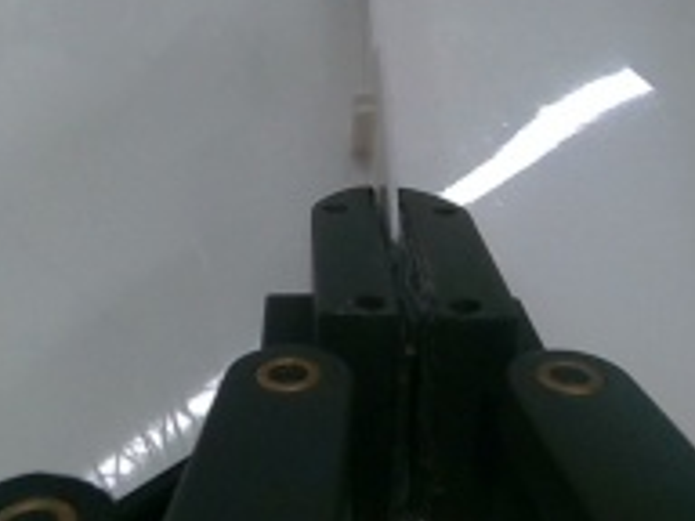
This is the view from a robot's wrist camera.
1. Can you tell how far the point at (150, 52) is from the camera?
14.6cm.
2. Kindly provide the distance between the point at (81, 189) and the point at (150, 52).
3.0cm.
3. What's the camera depth reading for the point at (81, 189)?
13.6cm.
4. The point at (56, 37) is less than 8.2cm from camera, true? True or false?
False.
5. How far is the point at (128, 157) from where the picture was taken?
13.8cm.
6. In this photo, does the point at (620, 240) lie less than 30cm from the point the shot was taken from? True or false?
True.
7. What's the spatial distance between the point at (99, 388) and the point at (56, 37)?
6.9cm.
8. Check: the point at (685, 276) nearer than 20cm to camera? True or false?
True.
